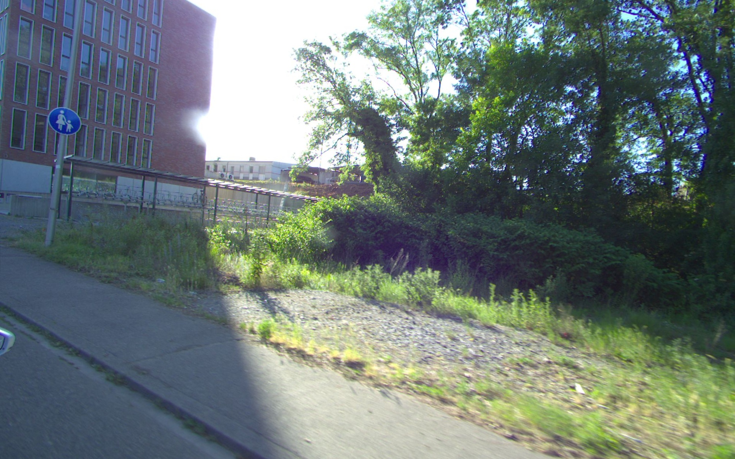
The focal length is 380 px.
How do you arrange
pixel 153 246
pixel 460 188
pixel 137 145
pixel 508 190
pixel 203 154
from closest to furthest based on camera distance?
pixel 153 246 < pixel 508 190 < pixel 460 188 < pixel 137 145 < pixel 203 154

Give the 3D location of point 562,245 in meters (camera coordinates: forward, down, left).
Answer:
(14.85, 0.23, -7.60)

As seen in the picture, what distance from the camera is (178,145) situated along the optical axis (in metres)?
39.7

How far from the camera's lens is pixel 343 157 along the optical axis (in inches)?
1138

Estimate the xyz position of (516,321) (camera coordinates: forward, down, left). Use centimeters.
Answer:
(829, 172, -325)

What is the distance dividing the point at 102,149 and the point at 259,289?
34.7 metres

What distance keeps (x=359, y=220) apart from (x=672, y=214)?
54.4ft

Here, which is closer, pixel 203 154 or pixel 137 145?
pixel 137 145

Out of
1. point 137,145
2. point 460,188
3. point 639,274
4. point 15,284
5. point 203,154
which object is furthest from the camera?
point 203,154

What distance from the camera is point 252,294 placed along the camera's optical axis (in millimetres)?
8124

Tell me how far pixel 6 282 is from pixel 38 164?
3286cm

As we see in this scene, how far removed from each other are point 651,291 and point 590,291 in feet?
9.05

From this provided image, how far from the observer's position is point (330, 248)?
19.8 meters

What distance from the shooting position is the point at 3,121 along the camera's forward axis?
2867 centimetres

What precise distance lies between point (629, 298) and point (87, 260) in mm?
18290

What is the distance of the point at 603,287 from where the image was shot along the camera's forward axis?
1585 centimetres

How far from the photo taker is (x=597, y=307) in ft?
49.8

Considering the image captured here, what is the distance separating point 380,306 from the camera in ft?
27.1

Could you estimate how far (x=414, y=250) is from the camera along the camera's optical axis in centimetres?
2012

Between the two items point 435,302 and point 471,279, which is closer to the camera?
point 435,302

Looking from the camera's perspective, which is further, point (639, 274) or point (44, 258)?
point (639, 274)

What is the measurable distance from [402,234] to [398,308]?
12.6m

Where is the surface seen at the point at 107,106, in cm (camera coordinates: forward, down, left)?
(3414, -1158, 2362)
